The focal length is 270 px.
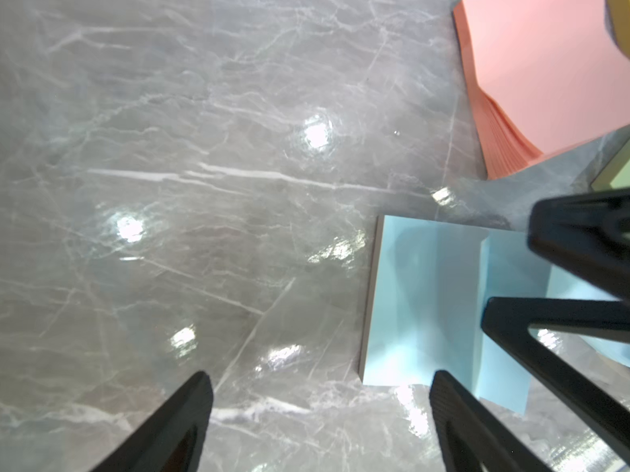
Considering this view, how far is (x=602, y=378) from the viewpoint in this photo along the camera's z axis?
0.16 m

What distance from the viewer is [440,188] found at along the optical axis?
0.13 metres

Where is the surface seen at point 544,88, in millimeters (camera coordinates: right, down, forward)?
(105, -63, 119)

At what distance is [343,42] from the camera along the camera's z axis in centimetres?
11.6

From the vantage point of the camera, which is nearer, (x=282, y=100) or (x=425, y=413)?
(x=282, y=100)

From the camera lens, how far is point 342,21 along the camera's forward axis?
0.12 metres

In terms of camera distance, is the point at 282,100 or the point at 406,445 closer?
the point at 282,100

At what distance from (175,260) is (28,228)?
0.05 meters

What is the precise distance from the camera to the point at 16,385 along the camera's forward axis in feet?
0.37

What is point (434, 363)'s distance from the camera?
0.428 feet

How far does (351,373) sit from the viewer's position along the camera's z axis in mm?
135

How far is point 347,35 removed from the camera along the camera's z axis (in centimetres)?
11.6

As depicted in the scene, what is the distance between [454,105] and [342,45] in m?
0.06

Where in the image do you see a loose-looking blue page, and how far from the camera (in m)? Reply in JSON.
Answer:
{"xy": [505, 372], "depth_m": 0.122}

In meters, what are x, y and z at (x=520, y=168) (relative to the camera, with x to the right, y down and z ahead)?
(0.091, -0.028, 0.117)

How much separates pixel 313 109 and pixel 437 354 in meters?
0.12

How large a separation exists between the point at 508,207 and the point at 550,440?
0.459 feet
